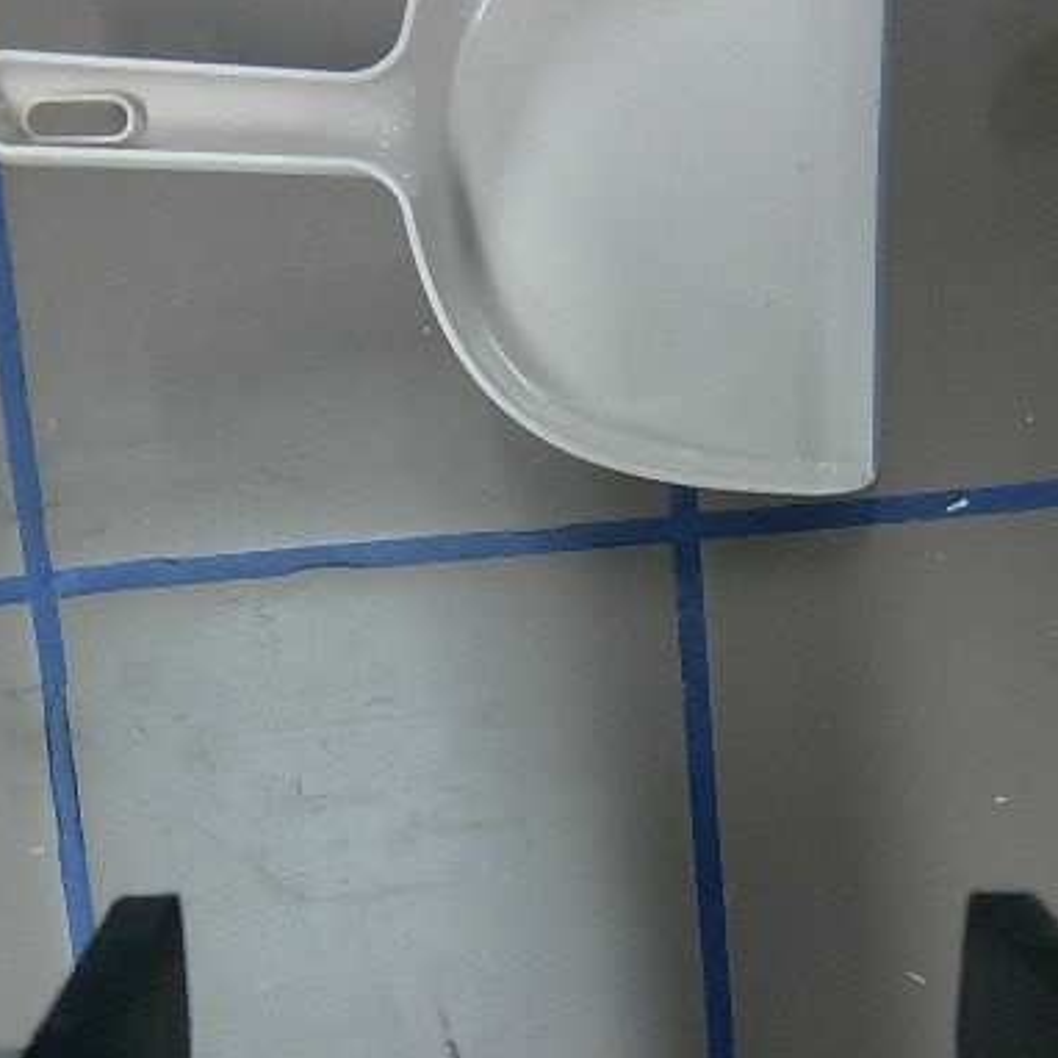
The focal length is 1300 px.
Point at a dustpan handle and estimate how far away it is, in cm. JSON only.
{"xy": [31, 109], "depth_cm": 37.8}
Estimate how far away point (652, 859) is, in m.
0.485
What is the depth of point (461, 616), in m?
0.476
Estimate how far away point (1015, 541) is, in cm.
46.6
